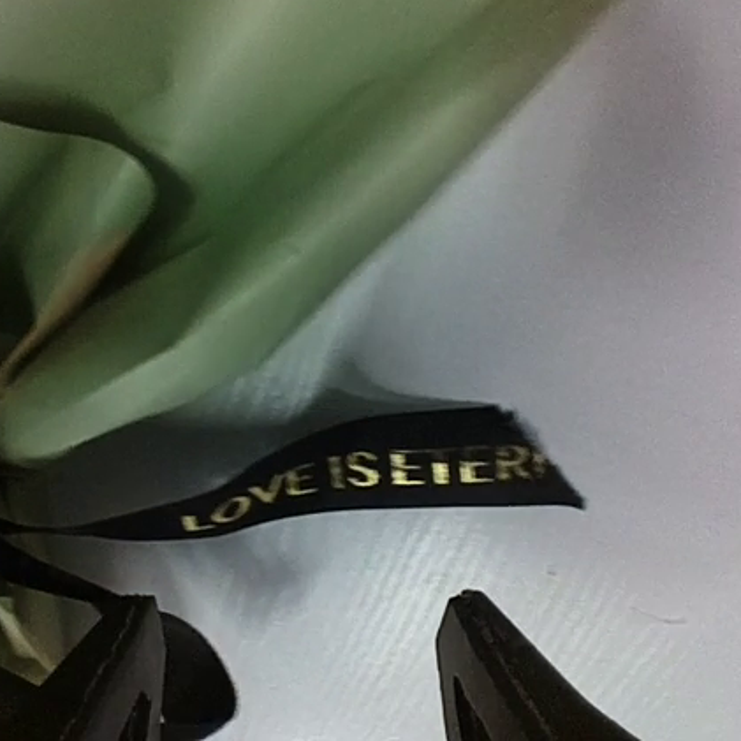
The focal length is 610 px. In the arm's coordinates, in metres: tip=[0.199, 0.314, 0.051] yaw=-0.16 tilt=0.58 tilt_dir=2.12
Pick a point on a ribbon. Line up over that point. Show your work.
Ribbon: pixel (363, 486)
Going straight down, the gripper lands at: (396, 517)
Offset right in the picture ≈ -0.005 m
Offset up in the picture ≈ 0.011 m
Picture right, in the arm's axes = (cos(yaw), sin(yaw)) = (cos(-0.16), sin(-0.16)) = (0.987, -0.159)
Picture up, in the arm's axes = (-sin(yaw), cos(yaw)) = (0.159, 0.987)
Move = offset right × picture right + offset up × picture up = -0.005 × (0.987, -0.159) + 0.011 × (0.159, 0.987) = (-0.003, 0.012) m
Target = tip + move = (0.199, 0.314) + (-0.003, 0.012) = (0.196, 0.326) m
Length of the move = √((-0.003)² + 0.012²) = 0.012 m
Already lined up (within 0.02 m)? 0.012 < 0.02, so yes
